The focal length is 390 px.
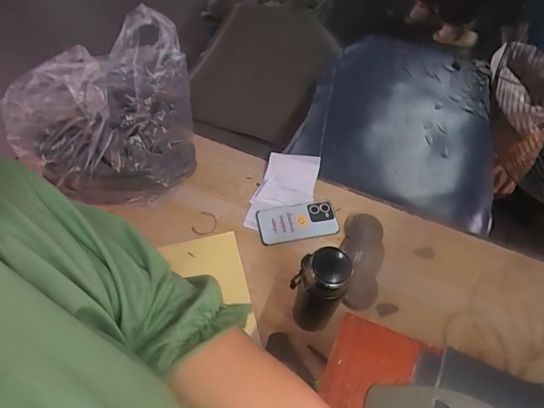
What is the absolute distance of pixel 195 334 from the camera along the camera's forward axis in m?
0.339

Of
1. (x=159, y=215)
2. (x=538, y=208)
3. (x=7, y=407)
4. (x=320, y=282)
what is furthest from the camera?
(x=538, y=208)

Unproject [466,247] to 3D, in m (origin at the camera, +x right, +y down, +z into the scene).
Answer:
(0.418, 0.094, 0.844)

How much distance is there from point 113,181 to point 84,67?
0.784ft

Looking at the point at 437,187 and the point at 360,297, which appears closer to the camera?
the point at 360,297

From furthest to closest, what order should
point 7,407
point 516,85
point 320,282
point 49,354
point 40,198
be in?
point 516,85 → point 320,282 → point 40,198 → point 49,354 → point 7,407

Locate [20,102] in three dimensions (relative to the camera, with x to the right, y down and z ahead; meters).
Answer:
(-0.515, -0.208, 0.806)

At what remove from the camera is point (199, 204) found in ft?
2.872

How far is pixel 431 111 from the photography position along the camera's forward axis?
133.4cm

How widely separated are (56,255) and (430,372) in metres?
0.405

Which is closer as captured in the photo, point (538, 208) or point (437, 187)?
point (437, 187)

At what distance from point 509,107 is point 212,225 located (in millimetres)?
1240

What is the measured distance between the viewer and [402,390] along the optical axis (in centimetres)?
43.8

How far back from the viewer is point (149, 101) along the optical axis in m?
0.764

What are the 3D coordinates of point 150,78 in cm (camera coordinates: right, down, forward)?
(-23.0, -23.7, 74.4)

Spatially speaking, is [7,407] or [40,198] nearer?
[7,407]

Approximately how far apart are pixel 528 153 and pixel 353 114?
0.800 m

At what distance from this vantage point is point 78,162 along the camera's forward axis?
796mm

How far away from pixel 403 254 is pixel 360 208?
0.133m

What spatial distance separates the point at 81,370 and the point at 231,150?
0.771m

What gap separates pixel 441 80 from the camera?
1447mm

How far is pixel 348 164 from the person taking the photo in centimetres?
120.1

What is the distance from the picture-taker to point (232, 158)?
3.147 ft
